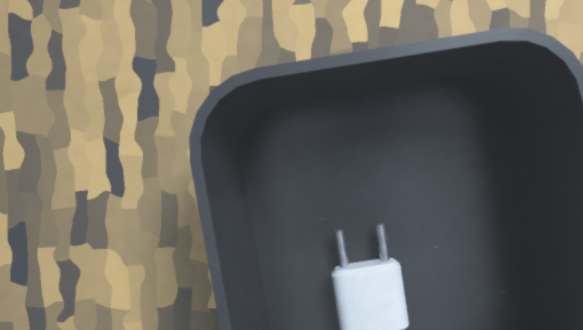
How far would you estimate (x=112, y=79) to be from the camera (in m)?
0.241

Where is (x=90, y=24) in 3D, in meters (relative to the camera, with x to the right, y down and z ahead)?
(-0.092, -0.064, 0.242)

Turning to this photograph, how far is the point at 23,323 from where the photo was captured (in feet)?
0.811

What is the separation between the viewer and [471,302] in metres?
0.222

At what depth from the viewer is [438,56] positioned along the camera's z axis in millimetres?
168

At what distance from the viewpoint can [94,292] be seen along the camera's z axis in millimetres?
243

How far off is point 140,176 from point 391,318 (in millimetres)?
135

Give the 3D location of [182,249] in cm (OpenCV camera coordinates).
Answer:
(-5.2, 4.1, 23.9)

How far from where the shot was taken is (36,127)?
9.64 inches

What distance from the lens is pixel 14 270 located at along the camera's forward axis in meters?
0.247

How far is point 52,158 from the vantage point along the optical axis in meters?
0.244

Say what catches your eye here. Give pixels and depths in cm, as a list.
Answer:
- bin (461,234): 22.2 cm
- plug (368,292): 21.0 cm
